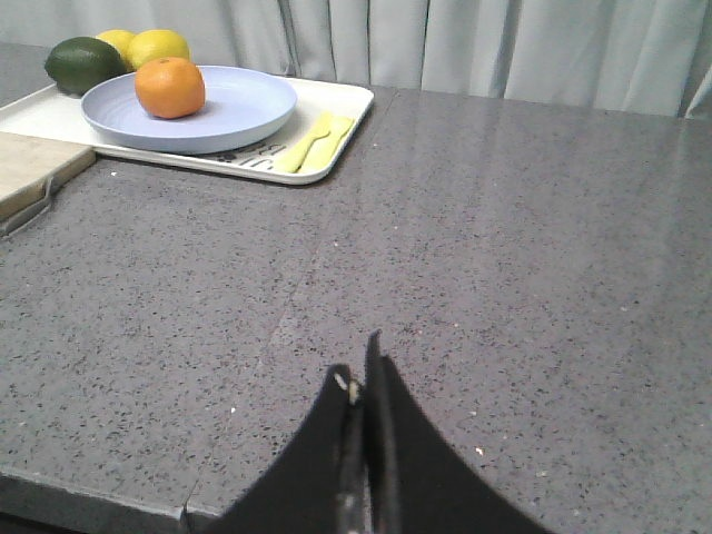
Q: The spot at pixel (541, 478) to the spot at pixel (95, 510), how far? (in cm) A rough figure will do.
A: 22cm
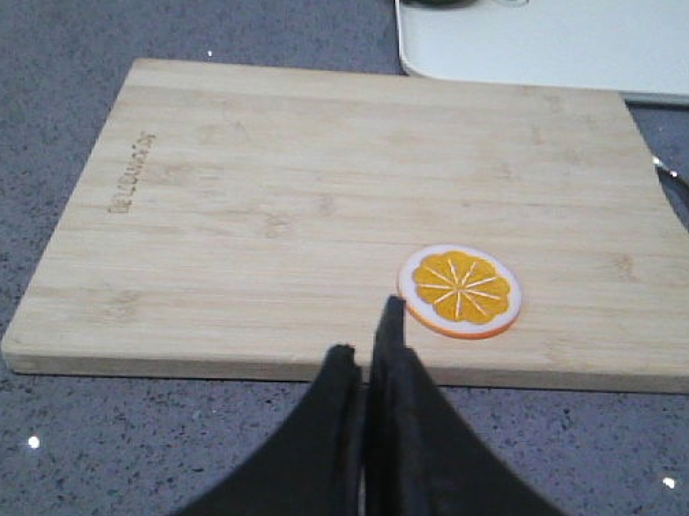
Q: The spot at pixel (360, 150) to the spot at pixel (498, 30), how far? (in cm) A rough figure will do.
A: 23cm
